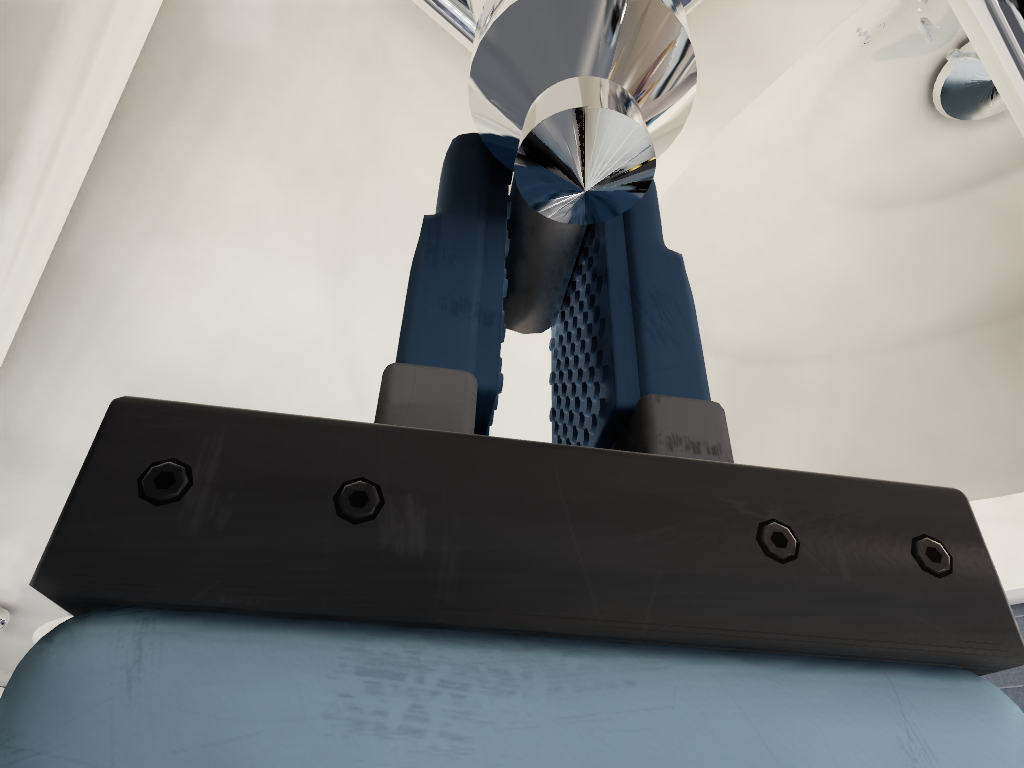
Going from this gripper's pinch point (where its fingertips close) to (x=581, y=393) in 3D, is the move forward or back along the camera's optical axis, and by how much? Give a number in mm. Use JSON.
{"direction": "back", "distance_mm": 27}

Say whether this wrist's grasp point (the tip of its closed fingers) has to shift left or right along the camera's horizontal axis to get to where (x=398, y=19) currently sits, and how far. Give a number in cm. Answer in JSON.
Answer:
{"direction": "left", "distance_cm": 2.9}

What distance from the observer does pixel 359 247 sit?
0.668 feet

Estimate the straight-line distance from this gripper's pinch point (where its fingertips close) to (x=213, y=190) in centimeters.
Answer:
10.5

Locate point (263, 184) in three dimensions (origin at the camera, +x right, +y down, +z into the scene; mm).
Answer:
(-68, -55, 180)

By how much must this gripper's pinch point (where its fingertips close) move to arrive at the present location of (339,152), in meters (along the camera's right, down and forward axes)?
(-0.050, -0.030, 0.045)

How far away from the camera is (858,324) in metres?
0.36

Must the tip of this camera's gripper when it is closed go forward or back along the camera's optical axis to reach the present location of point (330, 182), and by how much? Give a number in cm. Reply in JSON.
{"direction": "forward", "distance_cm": 5.3}

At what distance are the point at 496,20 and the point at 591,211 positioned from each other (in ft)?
0.09

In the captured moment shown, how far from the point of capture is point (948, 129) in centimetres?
30.6

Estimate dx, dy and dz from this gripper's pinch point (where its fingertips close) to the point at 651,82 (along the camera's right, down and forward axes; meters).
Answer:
(0.014, -0.008, -0.043)

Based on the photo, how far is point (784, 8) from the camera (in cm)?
14.3

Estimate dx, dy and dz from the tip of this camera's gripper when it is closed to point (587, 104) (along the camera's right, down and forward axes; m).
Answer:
(0.005, -0.002, -0.051)

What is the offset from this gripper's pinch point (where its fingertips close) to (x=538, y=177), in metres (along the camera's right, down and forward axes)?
(-0.001, 0.004, -0.044)

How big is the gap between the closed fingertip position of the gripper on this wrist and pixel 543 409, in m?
0.16

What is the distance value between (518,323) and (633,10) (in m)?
0.06

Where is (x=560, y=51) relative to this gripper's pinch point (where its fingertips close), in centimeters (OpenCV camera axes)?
(0.2, -1.1, -4.6)

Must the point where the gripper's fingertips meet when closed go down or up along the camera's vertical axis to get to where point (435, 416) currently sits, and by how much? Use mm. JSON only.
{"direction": "down", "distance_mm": 34}

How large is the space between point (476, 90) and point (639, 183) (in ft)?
0.09

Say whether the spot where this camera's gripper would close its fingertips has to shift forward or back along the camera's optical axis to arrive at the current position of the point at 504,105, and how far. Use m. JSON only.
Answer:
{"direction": "back", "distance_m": 0.039}
